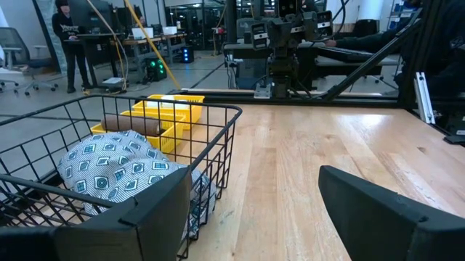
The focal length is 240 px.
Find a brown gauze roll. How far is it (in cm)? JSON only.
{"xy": [117, 124], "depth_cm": 44.7}
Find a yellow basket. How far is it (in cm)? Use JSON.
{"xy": [167, 136], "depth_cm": 45.6}
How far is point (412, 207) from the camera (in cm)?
6.4
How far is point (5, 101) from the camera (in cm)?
364.3
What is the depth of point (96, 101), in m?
3.62
